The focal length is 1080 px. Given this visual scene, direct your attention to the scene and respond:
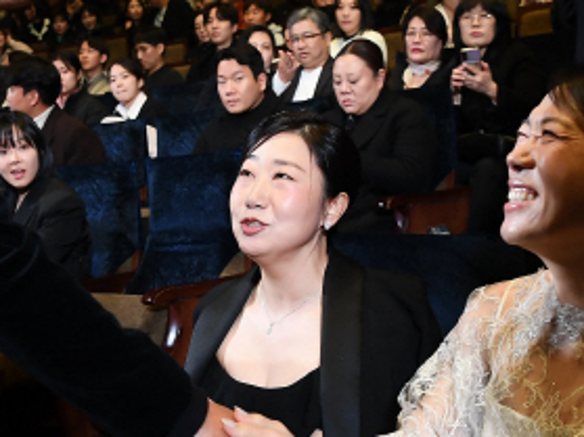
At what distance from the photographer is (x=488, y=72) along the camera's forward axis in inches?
185

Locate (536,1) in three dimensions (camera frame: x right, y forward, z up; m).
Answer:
(1.36, 6.15, 1.22)

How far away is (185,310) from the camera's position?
273cm

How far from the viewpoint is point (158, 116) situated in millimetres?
6111

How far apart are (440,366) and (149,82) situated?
6.42m

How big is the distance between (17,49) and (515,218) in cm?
951

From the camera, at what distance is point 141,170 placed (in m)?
5.39

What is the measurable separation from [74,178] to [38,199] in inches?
29.3

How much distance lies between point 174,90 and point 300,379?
17.5 ft

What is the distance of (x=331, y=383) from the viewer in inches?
73.5

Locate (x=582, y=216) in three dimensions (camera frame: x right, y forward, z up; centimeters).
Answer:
(39, 148, 0)

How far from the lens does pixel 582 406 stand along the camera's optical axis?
4.78 feet

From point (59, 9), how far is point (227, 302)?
1124cm

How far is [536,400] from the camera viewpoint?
1.52 metres

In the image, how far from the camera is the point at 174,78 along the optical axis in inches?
303

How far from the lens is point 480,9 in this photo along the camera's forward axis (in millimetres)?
4864

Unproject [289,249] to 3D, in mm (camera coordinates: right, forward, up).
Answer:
(-5, 2057, -60)
